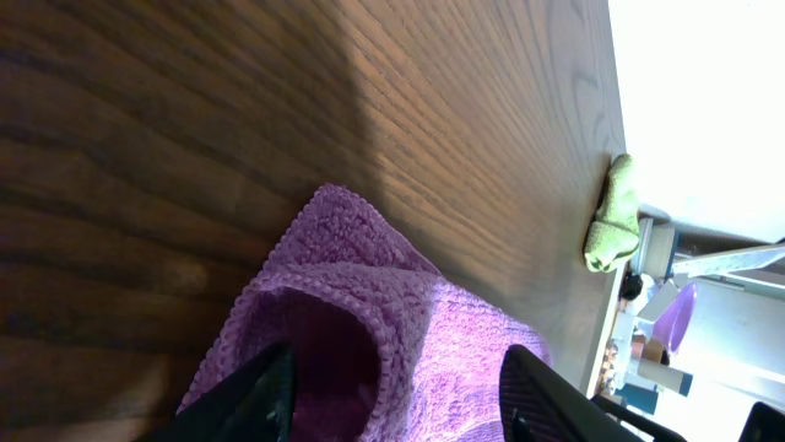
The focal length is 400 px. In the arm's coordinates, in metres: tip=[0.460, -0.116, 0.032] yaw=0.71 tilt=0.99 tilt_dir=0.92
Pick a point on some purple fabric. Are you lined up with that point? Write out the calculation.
Purple fabric: at (336, 255)
Spot straight below the gripper: (303, 324)
Offset right in the image ≈ 0.018 m
Offset up in the image ≈ 0.013 m
Image right, in the arm's axes = (cos(yaw), sin(yaw)) = (cos(0.71), sin(0.71)) = (0.758, 0.652)
Image up, in the arm's axes = (-sin(yaw), cos(yaw)) = (-0.652, 0.758)
Move = offset right · image right + offset up · image up = 0.018 · (0.758, 0.652) + 0.013 · (-0.652, 0.758) = (0.005, 0.022) m
Goal = tip + move = (0.460, -0.116) + (0.005, 0.022) = (0.465, -0.094) m
Length of the move = √(0.005² + 0.022²) = 0.023 m
Lined up (within 0.02 m)? 0.023 ≥ 0.02, so no
